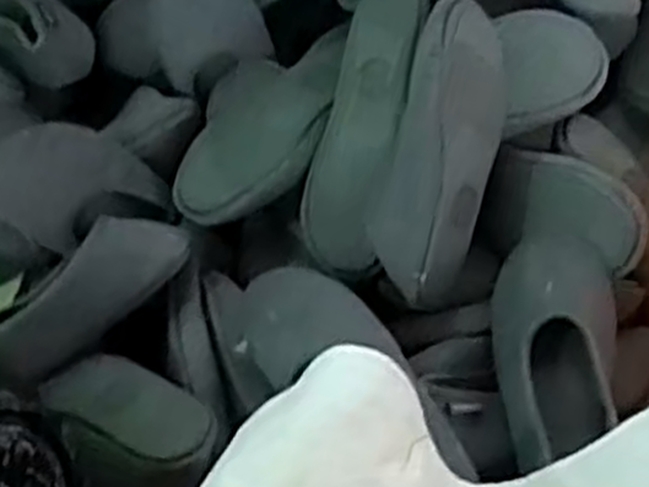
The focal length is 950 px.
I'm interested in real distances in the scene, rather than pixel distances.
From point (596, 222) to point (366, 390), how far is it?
0.331 m

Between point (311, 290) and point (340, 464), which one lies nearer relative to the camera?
point (340, 464)

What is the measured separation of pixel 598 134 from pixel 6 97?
51.3 cm

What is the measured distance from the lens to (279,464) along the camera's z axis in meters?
0.452

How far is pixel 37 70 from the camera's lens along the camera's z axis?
83.2cm

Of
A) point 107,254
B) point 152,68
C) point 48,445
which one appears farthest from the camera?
point 152,68

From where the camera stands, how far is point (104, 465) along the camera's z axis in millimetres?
663

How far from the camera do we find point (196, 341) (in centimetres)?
78.0

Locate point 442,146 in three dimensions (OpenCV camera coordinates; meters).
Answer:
(0.091, -0.075, 0.727)

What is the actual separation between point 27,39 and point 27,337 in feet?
0.837

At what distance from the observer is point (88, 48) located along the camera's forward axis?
2.825 ft

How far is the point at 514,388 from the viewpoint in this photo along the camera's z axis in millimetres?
713

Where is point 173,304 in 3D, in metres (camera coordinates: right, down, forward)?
(-0.125, 0.051, 0.809)

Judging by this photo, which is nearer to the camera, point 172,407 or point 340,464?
point 340,464

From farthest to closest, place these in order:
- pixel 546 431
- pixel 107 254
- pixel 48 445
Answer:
1. pixel 107 254
2. pixel 546 431
3. pixel 48 445

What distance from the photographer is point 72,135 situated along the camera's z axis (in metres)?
0.781

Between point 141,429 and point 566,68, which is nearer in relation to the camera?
point 141,429

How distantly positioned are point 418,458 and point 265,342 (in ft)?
0.870

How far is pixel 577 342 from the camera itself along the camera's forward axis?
728mm

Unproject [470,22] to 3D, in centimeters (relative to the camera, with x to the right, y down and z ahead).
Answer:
(11.5, -17.5, 74.4)

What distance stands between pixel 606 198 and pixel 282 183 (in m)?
0.266

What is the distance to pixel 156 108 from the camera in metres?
0.876

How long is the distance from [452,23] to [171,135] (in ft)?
0.943
